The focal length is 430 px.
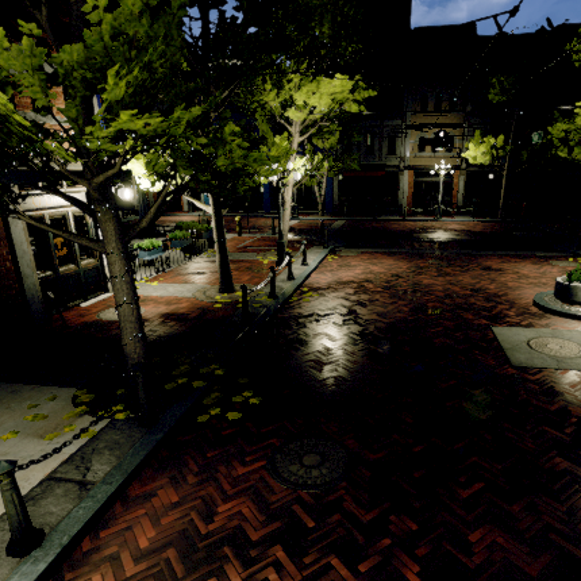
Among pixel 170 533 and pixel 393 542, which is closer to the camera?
pixel 393 542

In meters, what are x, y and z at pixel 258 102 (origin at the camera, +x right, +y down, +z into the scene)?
(-0.86, -5.55, 13.27)

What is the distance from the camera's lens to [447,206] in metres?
31.6

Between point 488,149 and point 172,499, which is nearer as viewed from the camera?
point 172,499

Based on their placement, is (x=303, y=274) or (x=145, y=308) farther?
(x=303, y=274)

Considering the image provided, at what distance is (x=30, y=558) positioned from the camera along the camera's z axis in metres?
3.84

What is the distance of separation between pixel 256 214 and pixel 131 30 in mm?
28731

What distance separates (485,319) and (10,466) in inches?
356

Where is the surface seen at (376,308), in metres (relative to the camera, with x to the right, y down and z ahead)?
(2.19, 0.47, 10.67)

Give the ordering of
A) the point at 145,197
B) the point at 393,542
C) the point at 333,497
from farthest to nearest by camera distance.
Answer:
the point at 145,197
the point at 333,497
the point at 393,542

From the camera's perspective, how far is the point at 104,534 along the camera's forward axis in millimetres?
4233

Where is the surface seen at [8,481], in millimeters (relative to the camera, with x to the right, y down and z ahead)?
(-2363, 1628, 3820)

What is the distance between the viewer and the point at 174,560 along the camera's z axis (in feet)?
12.7

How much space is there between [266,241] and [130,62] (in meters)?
15.7

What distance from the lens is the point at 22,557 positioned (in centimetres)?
386

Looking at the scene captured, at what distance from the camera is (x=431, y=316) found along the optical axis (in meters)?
9.92

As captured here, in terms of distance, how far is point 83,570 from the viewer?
12.6 feet

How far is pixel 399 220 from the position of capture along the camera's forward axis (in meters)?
28.5

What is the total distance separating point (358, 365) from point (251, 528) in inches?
154

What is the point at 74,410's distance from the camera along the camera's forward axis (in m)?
6.30

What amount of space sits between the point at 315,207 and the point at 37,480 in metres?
30.9

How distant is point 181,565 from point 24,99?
9712 millimetres

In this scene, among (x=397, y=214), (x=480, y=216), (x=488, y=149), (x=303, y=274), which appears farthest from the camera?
(x=397, y=214)
